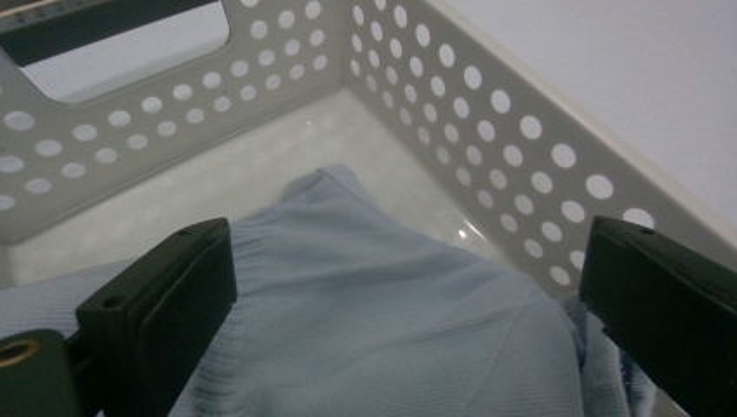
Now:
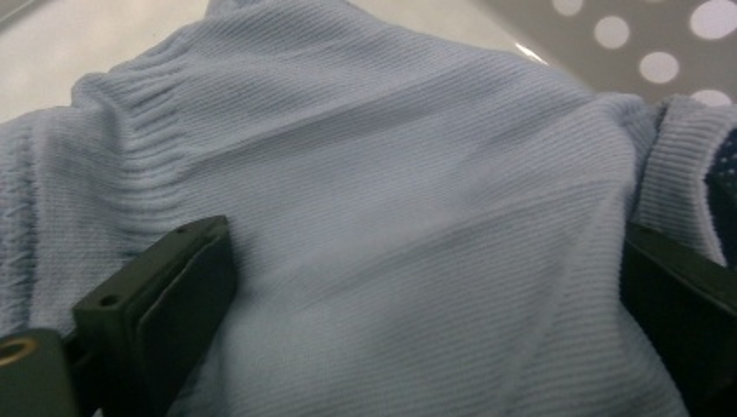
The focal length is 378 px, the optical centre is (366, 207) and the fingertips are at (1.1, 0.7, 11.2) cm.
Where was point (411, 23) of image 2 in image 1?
[414, 228]
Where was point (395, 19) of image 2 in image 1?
[405, 225]
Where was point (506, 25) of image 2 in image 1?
[484, 231]
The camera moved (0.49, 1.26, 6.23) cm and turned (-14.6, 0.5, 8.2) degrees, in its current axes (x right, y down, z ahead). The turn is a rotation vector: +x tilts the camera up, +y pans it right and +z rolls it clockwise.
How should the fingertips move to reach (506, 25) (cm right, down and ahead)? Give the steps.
Same point in image 1: (484, 231)
Lens distortion: small
Without the rotation = (484, 231) rotated by (14.6, -0.5, -8.2) degrees = (478, 117)
Shift in y = 117 - 25 = 92 px
Pixels from centre = 117 - 207 = -90 px
Depth = (focal length * move down - pixels from centre * move ahead) / shift = (378 * 1.26 - (-90) * 6.23) / 92 = (476.28 - (-560.7)) / 92 = 1036.98 / 92 = 11.3 cm
Right of the camera = (x - centre x) * depth / focal length = (506 - 366) * 11.3 / 378 = 4.2 cm
Down from the camera = (y - centre y) * depth / focal length = (25 - 207) * 11.3 / 378 = -5.4 cm
Offset = (right, down, depth) - fingertips = (4.2, -5.4, 11.3) - (1.1, 0.7, 11.2) = (3.1, -6.1, 0.1) cm
Between the fingers? no
